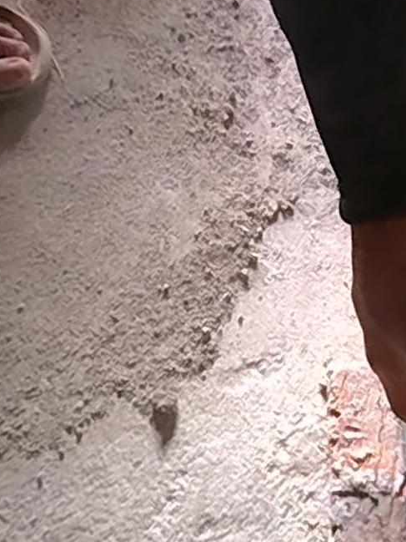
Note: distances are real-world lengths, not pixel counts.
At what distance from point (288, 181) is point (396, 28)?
0.208 metres

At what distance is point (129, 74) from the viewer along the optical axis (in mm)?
480

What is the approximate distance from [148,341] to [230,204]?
11.6 centimetres

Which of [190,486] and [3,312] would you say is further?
[3,312]

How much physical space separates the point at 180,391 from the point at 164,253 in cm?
9.7

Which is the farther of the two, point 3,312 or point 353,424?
point 3,312

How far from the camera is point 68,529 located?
36.7cm

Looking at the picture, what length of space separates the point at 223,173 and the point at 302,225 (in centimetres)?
7.4

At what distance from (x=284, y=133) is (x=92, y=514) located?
0.296 metres

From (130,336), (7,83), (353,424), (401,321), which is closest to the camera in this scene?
(401,321)

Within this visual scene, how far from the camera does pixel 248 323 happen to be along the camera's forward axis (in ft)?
1.307

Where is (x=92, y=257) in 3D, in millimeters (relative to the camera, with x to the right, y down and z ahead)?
(-80, -10, 424)

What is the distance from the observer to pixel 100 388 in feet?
1.285

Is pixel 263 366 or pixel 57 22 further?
pixel 57 22

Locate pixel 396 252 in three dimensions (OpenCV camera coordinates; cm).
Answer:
(8.1, -0.8, 23.8)

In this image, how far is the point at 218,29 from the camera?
487 mm

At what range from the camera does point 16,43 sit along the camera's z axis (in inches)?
19.00

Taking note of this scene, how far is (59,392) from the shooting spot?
15.51 inches

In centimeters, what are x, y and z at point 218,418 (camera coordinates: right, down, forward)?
(1.1, 9.3, 37.7)

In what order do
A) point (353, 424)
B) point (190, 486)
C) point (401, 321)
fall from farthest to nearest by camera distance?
1. point (190, 486)
2. point (353, 424)
3. point (401, 321)

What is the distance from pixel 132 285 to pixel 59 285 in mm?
53

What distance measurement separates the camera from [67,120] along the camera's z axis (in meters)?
0.471

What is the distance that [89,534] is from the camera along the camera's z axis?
365 millimetres
